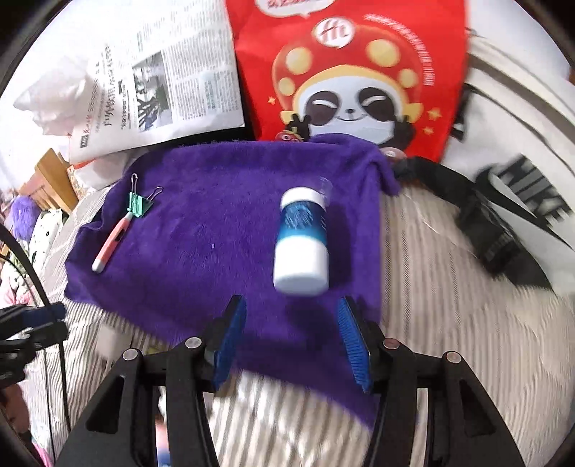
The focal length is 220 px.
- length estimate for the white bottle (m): 0.082
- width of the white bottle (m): 0.033
